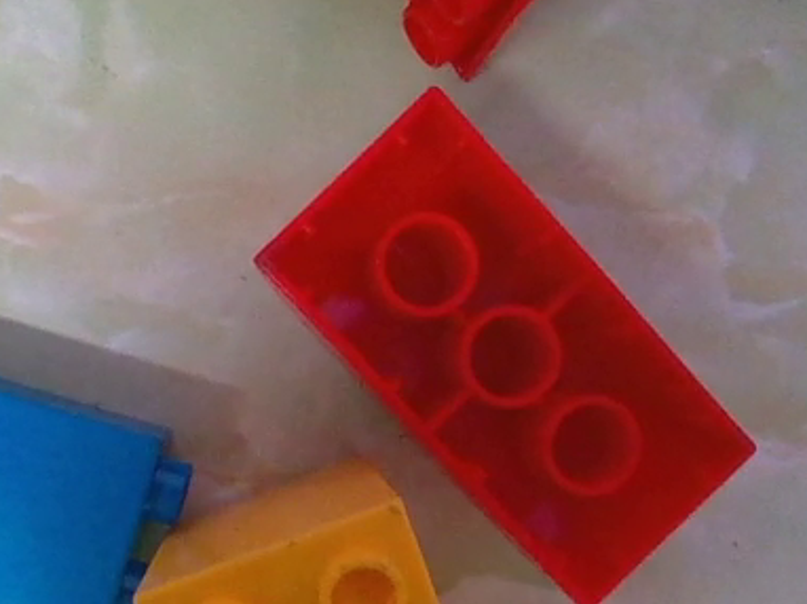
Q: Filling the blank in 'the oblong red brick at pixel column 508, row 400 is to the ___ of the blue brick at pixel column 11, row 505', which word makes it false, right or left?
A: Left.
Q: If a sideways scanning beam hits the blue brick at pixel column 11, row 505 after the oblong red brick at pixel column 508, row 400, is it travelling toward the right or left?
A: Left.
